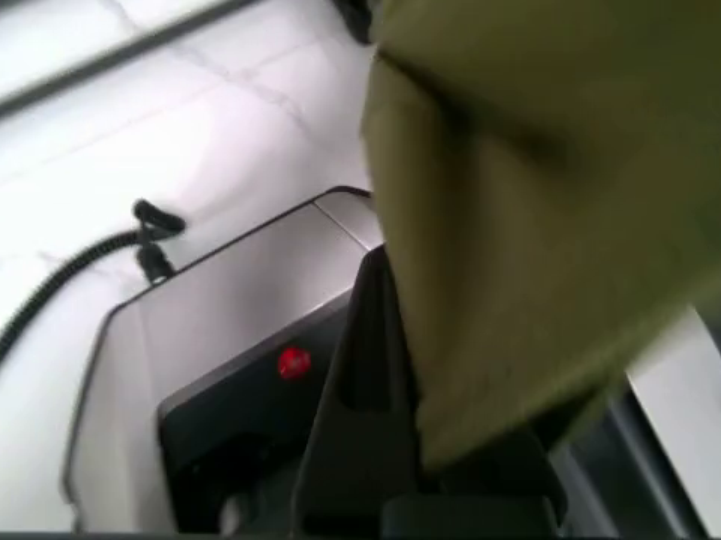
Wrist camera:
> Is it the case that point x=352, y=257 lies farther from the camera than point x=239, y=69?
Nope.
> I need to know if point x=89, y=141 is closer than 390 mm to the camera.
Nope.
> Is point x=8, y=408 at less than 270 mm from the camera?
Nope.
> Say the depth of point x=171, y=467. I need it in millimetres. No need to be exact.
402 mm.
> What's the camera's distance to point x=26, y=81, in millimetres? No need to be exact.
672 mm.
